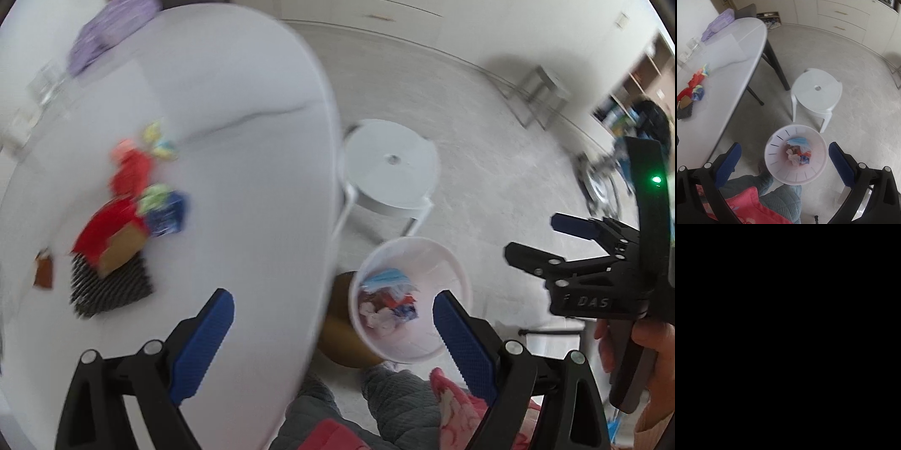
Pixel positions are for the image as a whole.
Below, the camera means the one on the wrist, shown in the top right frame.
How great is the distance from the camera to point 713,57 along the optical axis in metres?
0.358

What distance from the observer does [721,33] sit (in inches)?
18.63

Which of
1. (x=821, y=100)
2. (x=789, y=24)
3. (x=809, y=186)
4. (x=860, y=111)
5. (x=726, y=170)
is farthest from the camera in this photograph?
(x=789, y=24)

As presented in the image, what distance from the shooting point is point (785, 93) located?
108.1 centimetres

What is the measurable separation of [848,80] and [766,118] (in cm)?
99.0

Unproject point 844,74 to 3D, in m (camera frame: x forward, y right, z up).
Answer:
(1.059, 0.645, 0.429)

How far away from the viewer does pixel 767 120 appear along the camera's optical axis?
1014mm

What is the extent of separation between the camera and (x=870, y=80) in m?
0.982

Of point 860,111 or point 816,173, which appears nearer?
point 816,173

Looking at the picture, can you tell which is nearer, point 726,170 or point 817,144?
point 726,170

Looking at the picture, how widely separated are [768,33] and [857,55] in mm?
1577

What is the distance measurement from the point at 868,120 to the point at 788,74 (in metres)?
1.005

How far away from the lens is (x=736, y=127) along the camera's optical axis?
1031 mm

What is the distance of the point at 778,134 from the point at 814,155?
0.230 meters

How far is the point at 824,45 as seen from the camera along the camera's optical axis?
126.2 centimetres

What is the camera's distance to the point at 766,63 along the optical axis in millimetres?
1279

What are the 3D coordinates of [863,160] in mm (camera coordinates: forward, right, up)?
(741, 713, -448)
